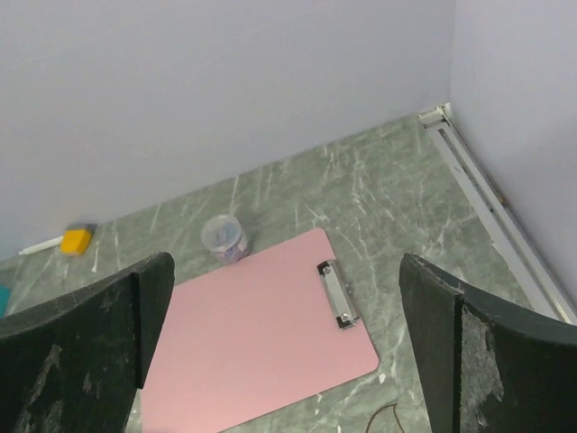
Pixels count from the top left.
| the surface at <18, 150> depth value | 23 inches. |
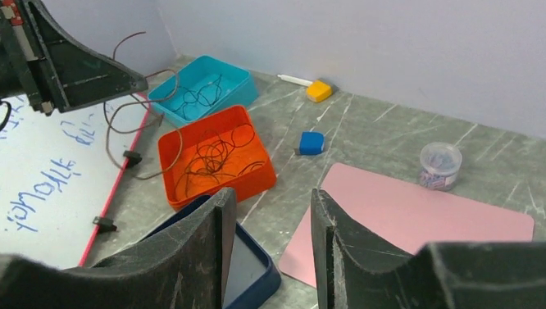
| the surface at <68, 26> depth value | 31 inches. |
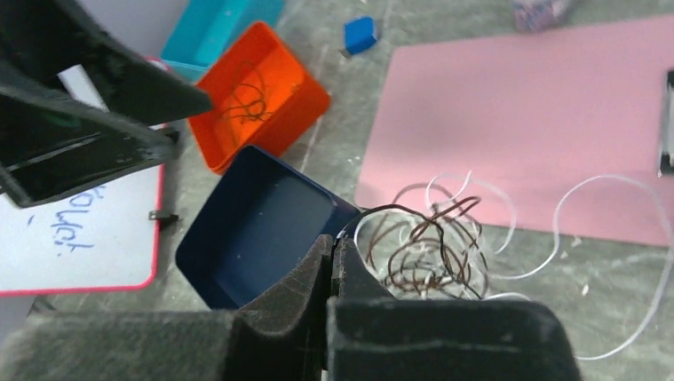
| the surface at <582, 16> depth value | 15 inches. |
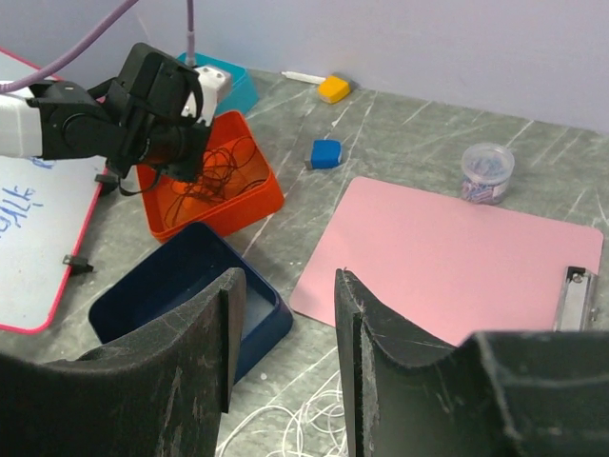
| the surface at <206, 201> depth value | 25 inches. |
